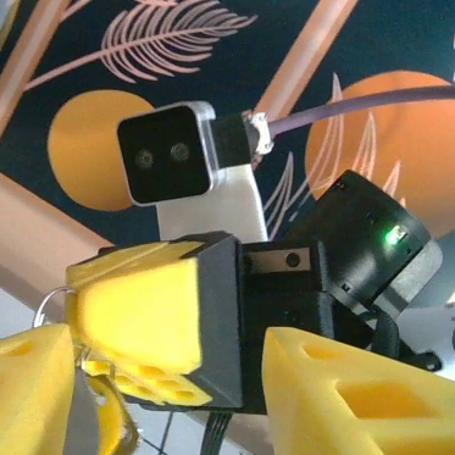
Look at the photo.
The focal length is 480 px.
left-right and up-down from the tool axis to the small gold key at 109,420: left 1.6cm, then down 4.8cm
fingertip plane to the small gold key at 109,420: 2.0cm
